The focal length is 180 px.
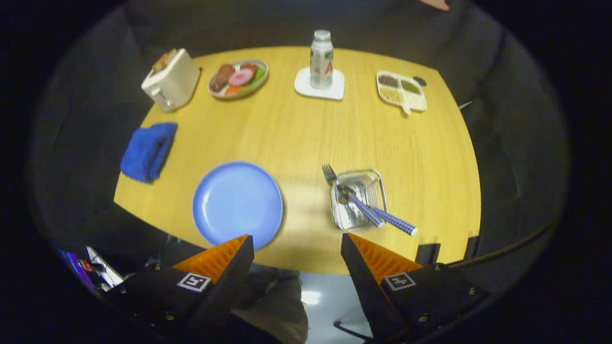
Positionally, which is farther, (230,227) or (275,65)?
(275,65)

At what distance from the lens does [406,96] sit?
444 millimetres

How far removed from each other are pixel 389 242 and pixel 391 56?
72.5 cm

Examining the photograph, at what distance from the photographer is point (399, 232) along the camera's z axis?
1.120 feet

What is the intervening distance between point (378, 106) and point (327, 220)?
36.2 centimetres

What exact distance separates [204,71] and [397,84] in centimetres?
72.8

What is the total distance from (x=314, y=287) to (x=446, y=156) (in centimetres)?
103.4

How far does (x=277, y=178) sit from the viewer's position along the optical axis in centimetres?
39.3

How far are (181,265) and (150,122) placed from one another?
2.353 ft

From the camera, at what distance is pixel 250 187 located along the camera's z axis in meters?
0.381

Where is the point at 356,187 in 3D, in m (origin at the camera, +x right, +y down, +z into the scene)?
(0.104, 0.038, 0.368)

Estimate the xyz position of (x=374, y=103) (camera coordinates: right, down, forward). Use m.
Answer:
(0.189, -0.215, 0.449)

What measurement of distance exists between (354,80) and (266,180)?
42.6 centimetres

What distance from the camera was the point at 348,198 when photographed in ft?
1.169

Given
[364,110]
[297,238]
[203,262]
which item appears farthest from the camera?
[364,110]

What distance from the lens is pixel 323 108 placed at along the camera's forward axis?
44.8cm

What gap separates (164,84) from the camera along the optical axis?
1.207 ft

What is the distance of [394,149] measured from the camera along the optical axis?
1.318 feet

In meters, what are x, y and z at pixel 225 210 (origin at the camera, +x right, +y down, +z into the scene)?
(-0.175, 0.099, 0.367)

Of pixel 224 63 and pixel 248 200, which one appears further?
pixel 224 63

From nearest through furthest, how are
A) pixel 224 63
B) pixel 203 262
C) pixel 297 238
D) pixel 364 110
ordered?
pixel 203 262, pixel 297 238, pixel 364 110, pixel 224 63

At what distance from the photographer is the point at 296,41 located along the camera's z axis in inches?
20.58
